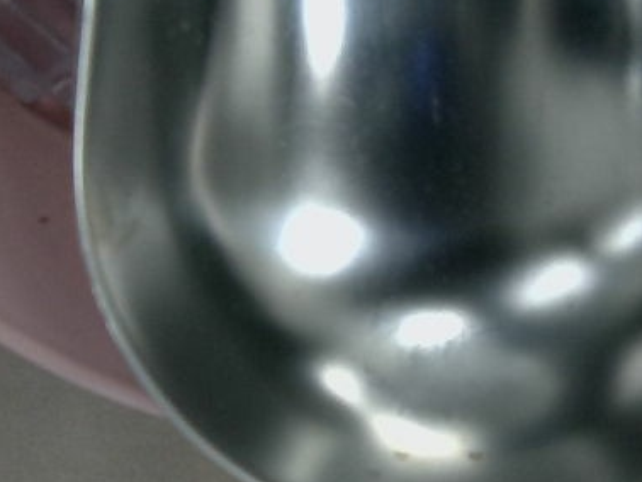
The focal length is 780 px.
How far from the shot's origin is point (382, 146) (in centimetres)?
11.9

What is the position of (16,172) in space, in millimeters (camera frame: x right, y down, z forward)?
(-59, -13, 156)

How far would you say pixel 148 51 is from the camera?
114mm

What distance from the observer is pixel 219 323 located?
0.115 meters

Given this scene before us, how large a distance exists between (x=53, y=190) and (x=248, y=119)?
57mm

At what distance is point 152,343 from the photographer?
0.110 meters

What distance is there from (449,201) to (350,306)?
0.021 metres

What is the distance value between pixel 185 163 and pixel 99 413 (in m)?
0.157

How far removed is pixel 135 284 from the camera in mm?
112

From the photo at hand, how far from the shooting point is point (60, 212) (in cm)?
15.5

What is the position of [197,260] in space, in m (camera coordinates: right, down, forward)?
(-0.018, 0.003, 0.116)

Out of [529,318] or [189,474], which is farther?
[189,474]

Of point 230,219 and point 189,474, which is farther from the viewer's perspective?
point 189,474

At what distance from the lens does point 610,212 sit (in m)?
0.110

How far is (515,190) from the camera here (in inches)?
4.50

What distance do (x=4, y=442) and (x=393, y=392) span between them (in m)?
0.189

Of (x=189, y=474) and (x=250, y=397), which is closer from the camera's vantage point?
(x=250, y=397)

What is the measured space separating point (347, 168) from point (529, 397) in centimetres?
4.3

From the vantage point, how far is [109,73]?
112 millimetres

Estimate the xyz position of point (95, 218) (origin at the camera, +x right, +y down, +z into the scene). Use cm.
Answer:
(-3.1, -0.3, 11.1)

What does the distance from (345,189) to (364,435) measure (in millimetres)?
36
